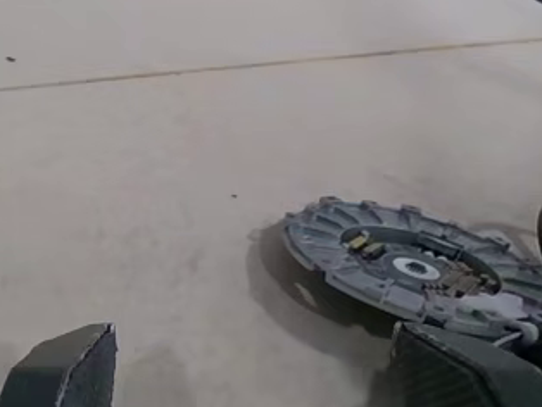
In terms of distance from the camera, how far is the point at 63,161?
222mm

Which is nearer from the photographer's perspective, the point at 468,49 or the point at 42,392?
the point at 42,392

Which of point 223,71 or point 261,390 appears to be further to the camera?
point 223,71

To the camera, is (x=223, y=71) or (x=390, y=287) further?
(x=223, y=71)

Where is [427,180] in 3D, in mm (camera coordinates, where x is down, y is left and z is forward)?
(-9, -65, 299)

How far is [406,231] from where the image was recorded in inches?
9.27

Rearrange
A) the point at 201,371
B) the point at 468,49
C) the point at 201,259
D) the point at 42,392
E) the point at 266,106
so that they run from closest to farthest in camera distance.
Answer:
1. the point at 42,392
2. the point at 201,371
3. the point at 201,259
4. the point at 266,106
5. the point at 468,49

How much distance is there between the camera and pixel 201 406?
0.523 feet

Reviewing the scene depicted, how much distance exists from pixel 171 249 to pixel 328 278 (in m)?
0.048

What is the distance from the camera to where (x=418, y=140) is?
0.329 m

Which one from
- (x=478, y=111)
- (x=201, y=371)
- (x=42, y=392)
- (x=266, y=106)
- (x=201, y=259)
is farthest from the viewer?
(x=478, y=111)

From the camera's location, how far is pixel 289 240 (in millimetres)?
208

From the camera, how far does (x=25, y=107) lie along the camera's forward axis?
0.241m

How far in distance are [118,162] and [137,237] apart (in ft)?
0.128

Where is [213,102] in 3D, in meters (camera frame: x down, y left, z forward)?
(-0.042, 0.025, 0.290)

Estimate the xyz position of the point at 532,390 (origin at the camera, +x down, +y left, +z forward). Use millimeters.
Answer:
(21, -29, 76)

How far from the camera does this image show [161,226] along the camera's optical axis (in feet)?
0.694

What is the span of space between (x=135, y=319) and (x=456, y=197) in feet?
0.553

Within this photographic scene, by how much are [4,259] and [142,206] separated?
0.052 meters

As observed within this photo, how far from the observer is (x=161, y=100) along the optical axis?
0.909 feet

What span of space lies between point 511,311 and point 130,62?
0.603ft

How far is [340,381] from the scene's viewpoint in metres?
0.184

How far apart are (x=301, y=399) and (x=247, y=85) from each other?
0.175 m
